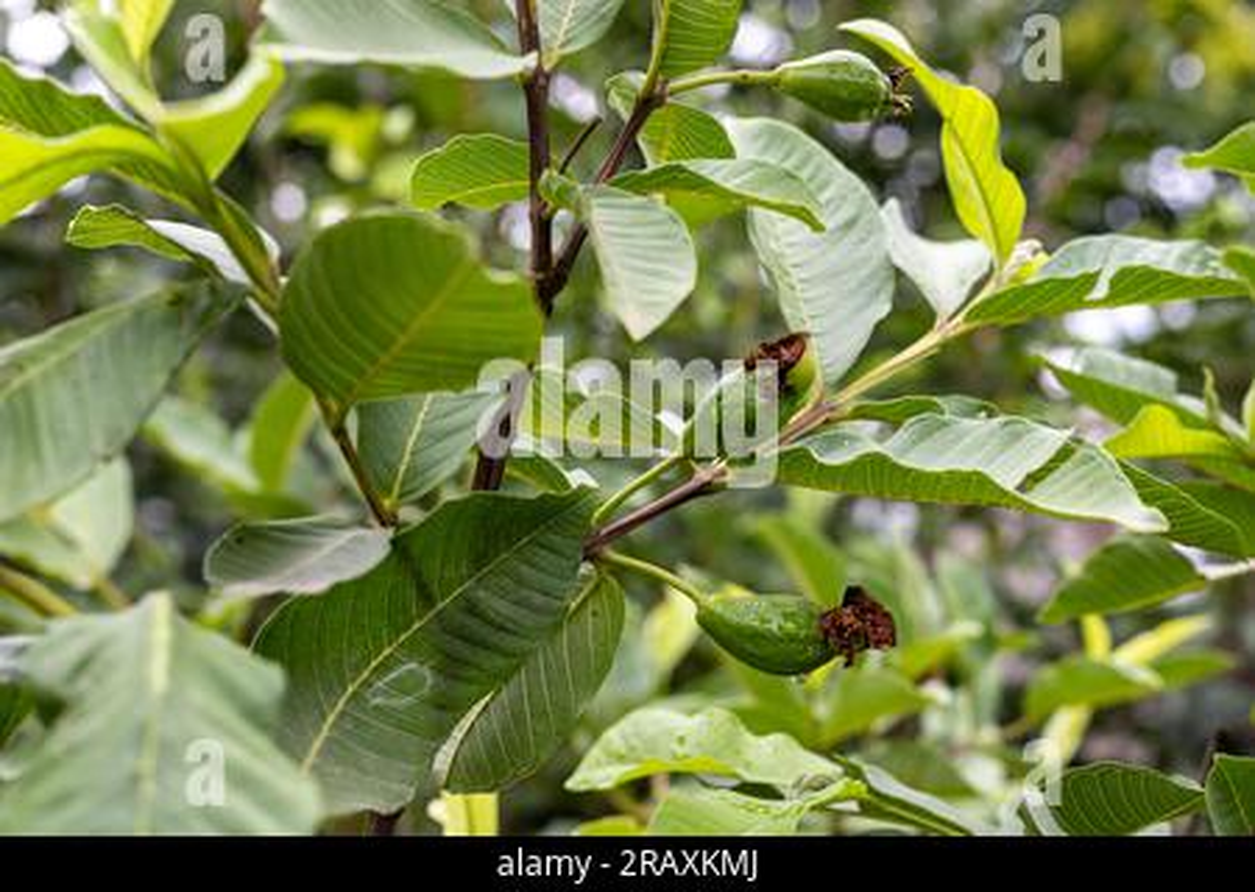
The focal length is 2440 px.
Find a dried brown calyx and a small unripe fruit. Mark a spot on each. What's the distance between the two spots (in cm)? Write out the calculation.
Dried brown calyx: pixel (860, 625), depth: about 52.8 cm
Small unripe fruit: pixel (796, 631), depth: about 52.5 cm
Difference in the image plane: about 1.4 cm
Depth difference = 52.8 - 52.5 = 0.3 cm
Total distance = sqrt(difference in the image plane^2 + depth difference^2) = sqrt(1.4^2 + 0.3^2) = 1.4 cm
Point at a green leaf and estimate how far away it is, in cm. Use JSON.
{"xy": [971, 469], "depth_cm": 50.8}
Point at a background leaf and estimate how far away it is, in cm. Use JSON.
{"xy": [695, 751], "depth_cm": 60.5}
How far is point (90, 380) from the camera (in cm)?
46.1
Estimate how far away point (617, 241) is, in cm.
49.2
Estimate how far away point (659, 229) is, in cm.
49.7
